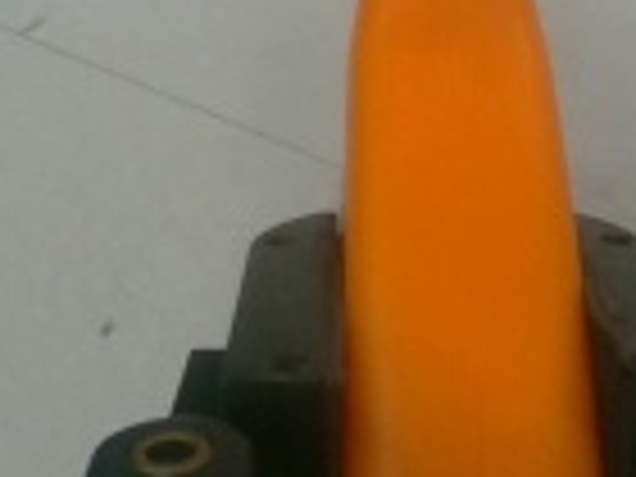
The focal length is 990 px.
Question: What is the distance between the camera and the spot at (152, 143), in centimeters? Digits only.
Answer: 20.7

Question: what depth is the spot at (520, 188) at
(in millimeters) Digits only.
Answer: 95

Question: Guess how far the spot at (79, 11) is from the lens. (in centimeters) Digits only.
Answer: 23.6

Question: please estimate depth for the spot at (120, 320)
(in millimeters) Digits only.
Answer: 188

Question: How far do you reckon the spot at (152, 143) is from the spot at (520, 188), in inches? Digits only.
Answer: 4.9

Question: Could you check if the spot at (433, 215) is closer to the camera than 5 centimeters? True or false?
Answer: False

